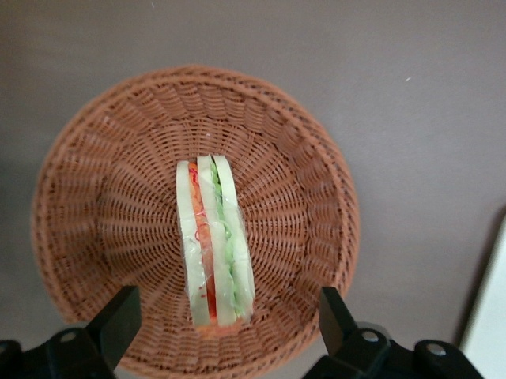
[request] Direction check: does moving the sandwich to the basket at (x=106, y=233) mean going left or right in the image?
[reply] left
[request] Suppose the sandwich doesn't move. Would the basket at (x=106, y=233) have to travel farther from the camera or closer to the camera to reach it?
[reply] closer
